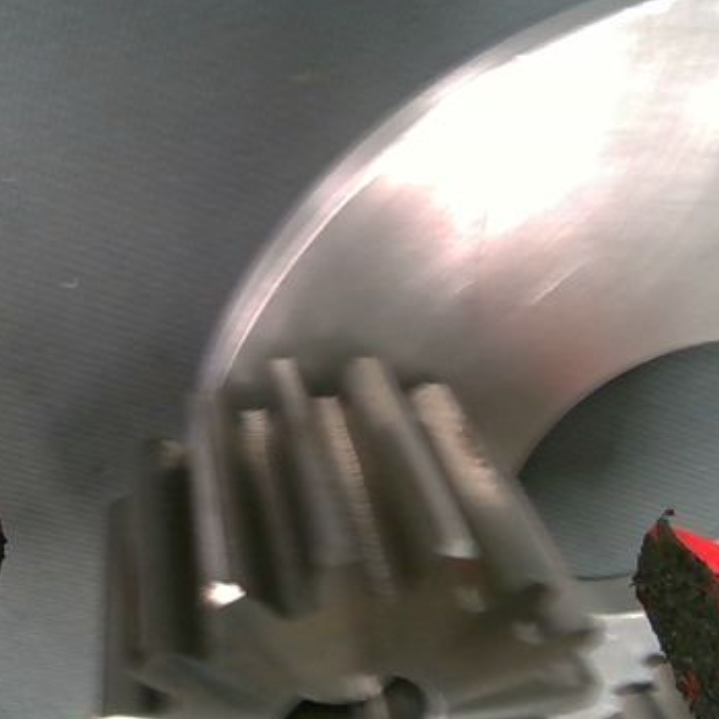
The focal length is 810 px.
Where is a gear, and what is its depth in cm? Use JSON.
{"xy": [348, 627], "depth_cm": 7.3}
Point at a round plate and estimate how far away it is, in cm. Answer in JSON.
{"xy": [635, 185], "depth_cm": 9.2}
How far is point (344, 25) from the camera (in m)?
0.084
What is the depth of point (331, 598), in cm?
7.1
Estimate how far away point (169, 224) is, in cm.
9.3
